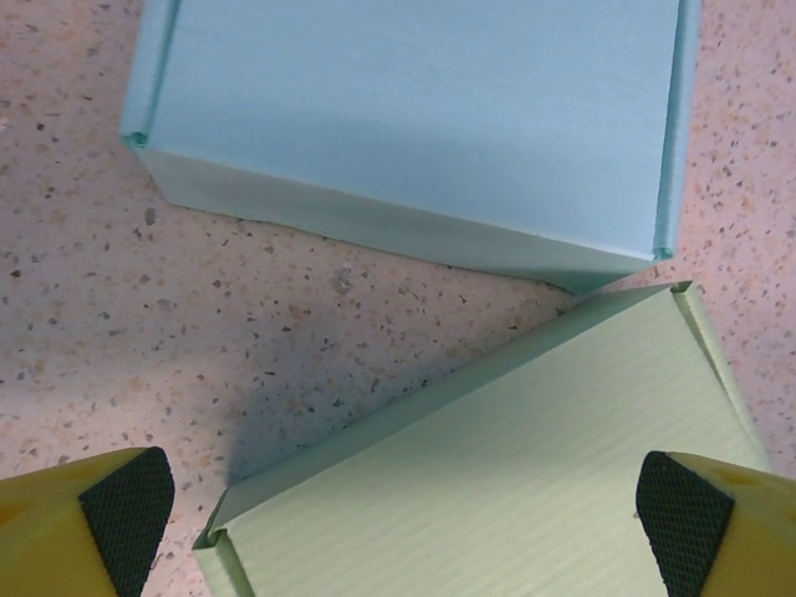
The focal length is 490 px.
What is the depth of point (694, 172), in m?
0.196
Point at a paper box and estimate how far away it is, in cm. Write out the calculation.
Position in the image: (504, 137)
Edges: (131, 146), (685, 146)
Span in the image = 685 - 131 = 554 px
Actual span ~ 15.4 cm
Distance from the camera = focal length * actual span / span in the image = 490 * 15.4 / 554 = 13.6 cm
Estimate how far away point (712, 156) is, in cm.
19.9
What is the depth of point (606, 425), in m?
0.136
